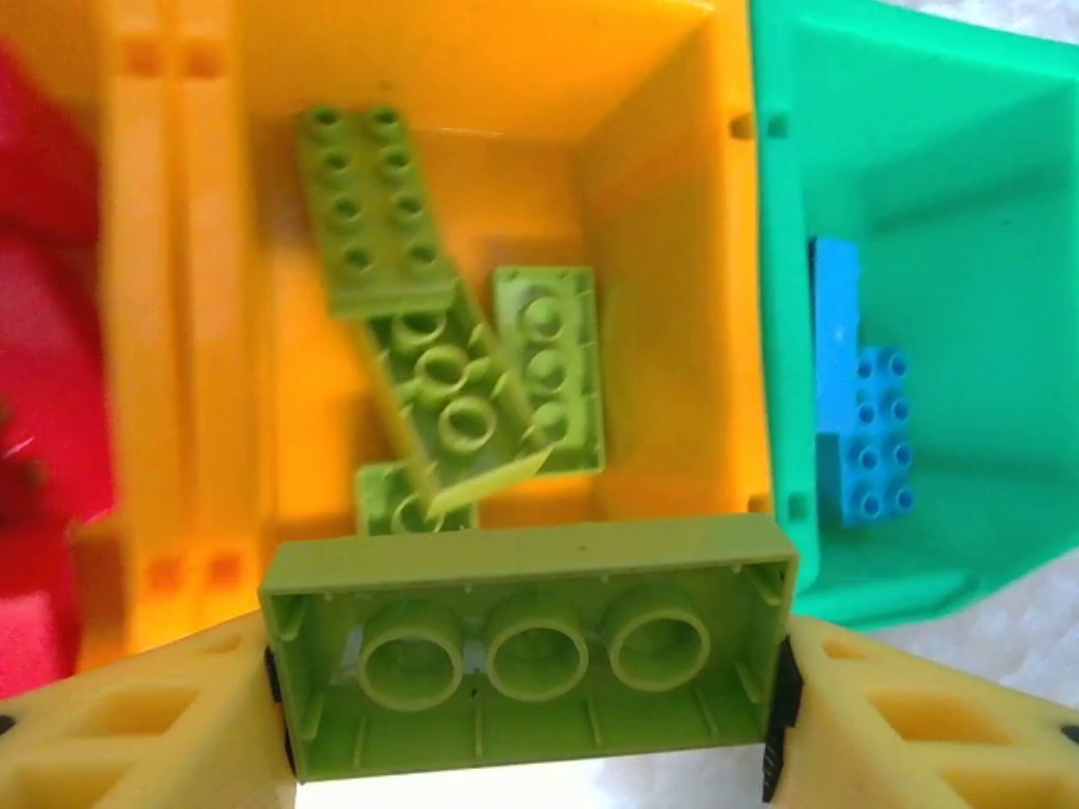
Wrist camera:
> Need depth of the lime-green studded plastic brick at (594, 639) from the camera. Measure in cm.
8.5 centimetres.
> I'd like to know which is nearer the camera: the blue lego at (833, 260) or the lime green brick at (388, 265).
The lime green brick.
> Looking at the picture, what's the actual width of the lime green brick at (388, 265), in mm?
30 millimetres.
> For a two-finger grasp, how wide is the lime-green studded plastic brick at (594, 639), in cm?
3.0 centimetres.
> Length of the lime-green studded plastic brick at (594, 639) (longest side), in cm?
6.1 centimetres.
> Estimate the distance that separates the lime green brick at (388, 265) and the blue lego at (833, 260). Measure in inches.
5.6 inches.
